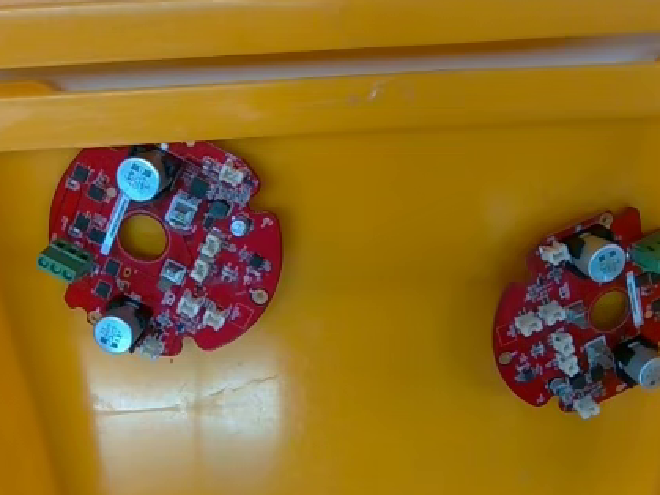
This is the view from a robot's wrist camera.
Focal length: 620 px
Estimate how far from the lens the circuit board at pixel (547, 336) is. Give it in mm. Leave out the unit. 258
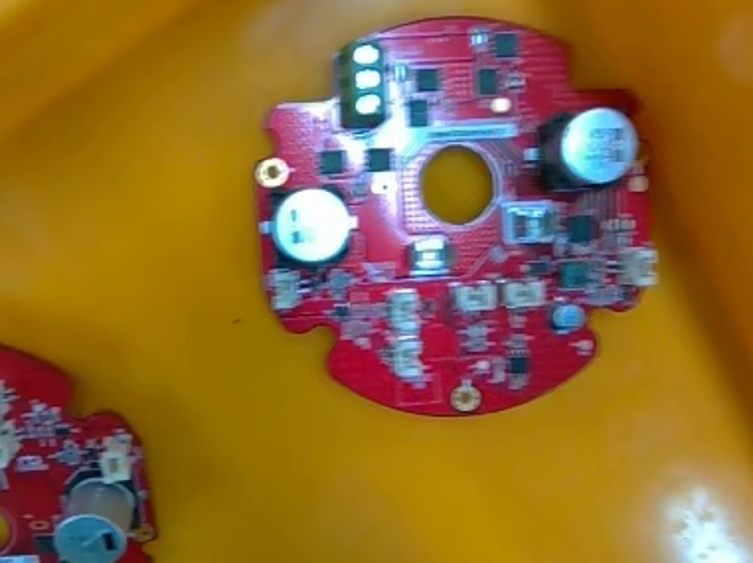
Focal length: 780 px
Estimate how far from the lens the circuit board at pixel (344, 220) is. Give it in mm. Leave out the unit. 161
